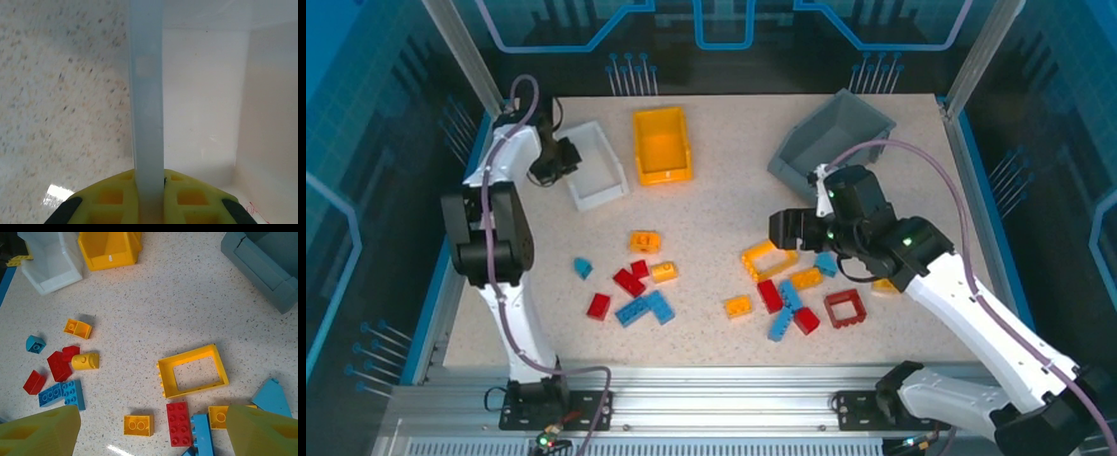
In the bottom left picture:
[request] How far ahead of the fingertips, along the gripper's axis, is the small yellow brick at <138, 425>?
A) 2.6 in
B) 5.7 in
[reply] B)
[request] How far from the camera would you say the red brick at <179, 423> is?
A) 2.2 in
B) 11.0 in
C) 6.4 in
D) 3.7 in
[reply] B)
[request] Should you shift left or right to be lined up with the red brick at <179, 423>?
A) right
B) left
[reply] A)
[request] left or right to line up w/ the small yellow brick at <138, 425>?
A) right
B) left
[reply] B)
